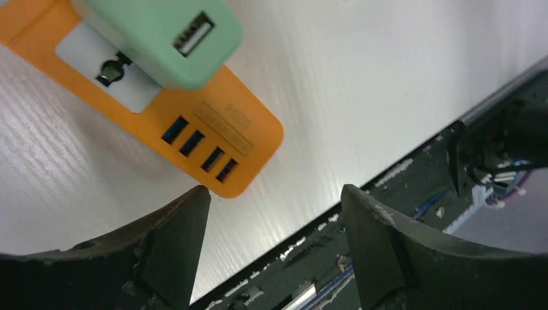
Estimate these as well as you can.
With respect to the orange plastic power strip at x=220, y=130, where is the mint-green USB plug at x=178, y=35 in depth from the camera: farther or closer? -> closer
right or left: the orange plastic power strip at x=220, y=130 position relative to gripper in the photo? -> left
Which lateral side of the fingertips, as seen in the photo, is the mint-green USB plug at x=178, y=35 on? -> left
